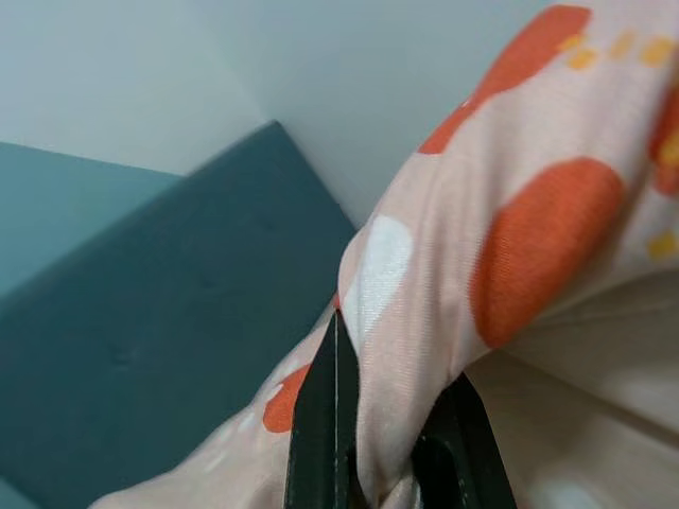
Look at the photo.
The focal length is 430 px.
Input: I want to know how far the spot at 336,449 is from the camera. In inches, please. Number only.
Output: 2.6
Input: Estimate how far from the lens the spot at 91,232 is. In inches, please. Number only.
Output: 34.2
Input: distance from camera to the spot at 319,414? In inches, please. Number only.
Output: 2.8
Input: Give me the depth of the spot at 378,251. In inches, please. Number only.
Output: 2.9
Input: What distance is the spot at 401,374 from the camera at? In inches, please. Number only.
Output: 2.6
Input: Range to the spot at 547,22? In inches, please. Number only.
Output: 3.3
